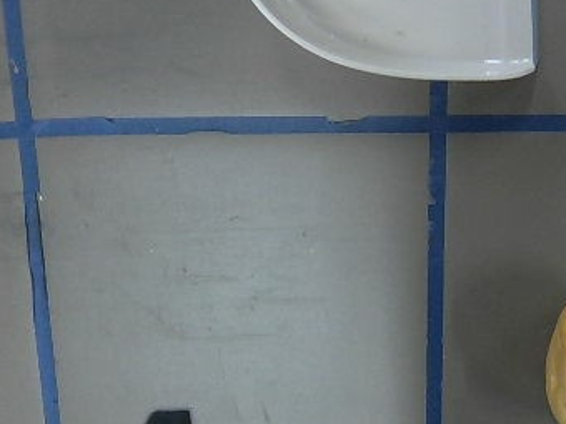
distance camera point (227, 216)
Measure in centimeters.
Maybe 48.1 centimeters.
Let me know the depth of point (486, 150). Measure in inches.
Looks like 17.8 inches.
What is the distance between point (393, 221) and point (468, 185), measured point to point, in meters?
They're about 0.050 meters apart.
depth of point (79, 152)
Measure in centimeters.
Around 48.6 centimeters.
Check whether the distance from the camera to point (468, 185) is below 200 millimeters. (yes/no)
No.
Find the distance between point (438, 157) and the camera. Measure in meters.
Close to 0.458 meters.
